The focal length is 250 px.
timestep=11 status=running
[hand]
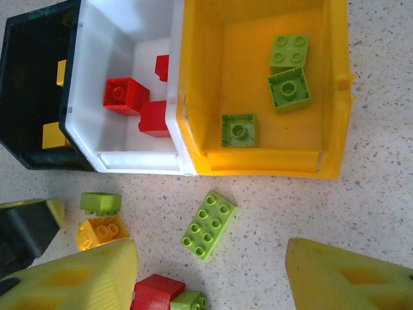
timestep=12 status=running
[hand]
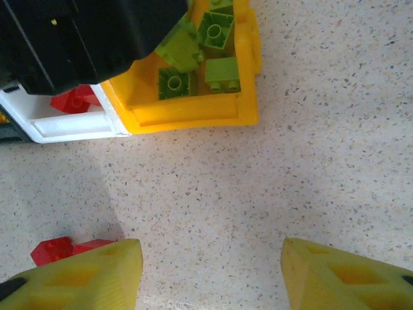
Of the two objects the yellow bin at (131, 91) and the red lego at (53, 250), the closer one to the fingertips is the yellow bin.
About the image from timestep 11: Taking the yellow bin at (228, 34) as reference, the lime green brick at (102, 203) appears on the left side in the photo.
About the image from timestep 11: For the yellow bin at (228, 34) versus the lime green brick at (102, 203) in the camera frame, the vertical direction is up.
